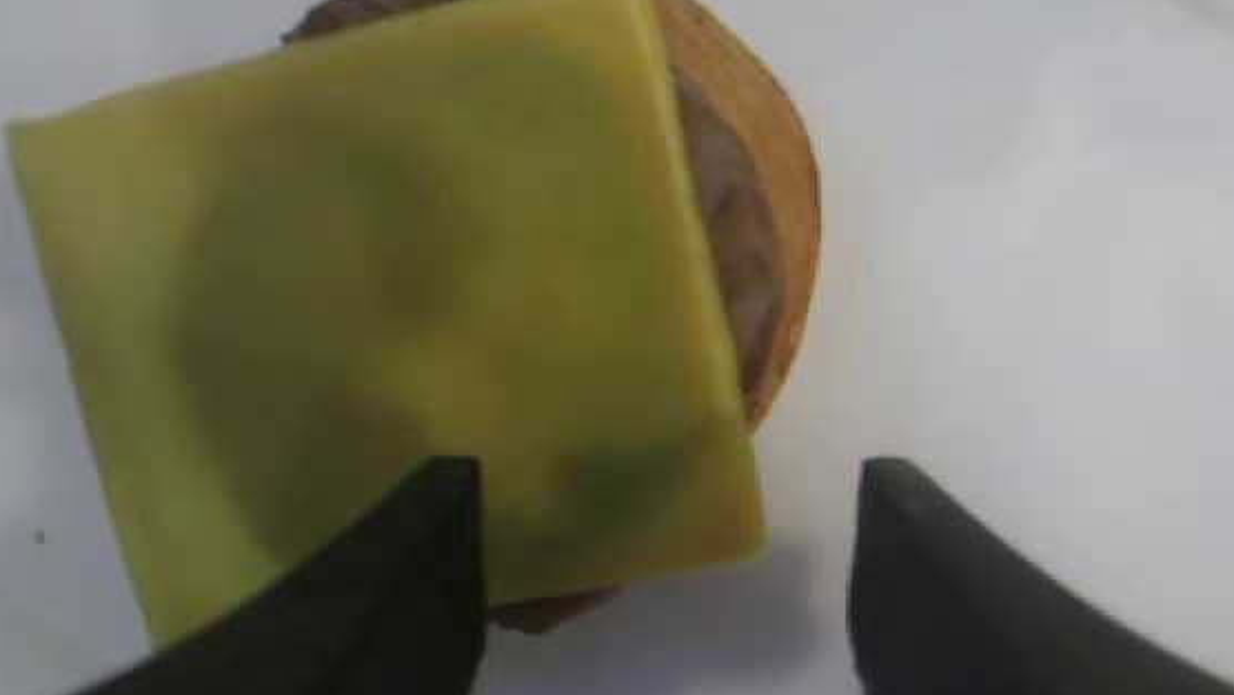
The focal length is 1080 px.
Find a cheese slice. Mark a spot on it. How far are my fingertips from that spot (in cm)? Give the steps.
Where the fingertips would meet: pixel (668, 537), depth ≈ 12.2 cm
Cheese slice: pixel (347, 258), depth ≈ 14.8 cm
Forward = object depth - fingertip depth = 14.8 - 12.2 = 2.6 cm
Right of the fingertips ≈ -4.4 cm
Down from the fingertips ≈ -3.3 cm
Total distance = sqrt(forward^2 + right^2 + down^2) = sqrt(2.6^2 + (-4.4)^2 + (-3.3)^2) = 6.1 cm
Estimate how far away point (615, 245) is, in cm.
14.4
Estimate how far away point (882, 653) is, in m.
0.109
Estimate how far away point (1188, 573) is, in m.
0.184
